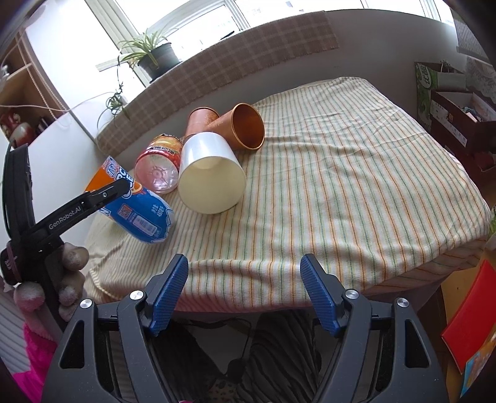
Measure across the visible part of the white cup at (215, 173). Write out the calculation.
Physical size ≈ 7.0 cm
Edges: (179, 169), (245, 177)
Apparent size = sqrt((245 - 179)^2 + (177 - 169)^2) = 66 px
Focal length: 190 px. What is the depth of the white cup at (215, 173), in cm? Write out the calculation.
Depth = focal length * physical size / apparent size = 190 * 7.0 / 66 = 20.2 cm
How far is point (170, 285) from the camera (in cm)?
8.5
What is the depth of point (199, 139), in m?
0.224
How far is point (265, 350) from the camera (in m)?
0.261
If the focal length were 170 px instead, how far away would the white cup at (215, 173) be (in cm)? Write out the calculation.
Depth = focal length * physical size / apparent size = 170 * 7.0 / 66 = 18.0 cm
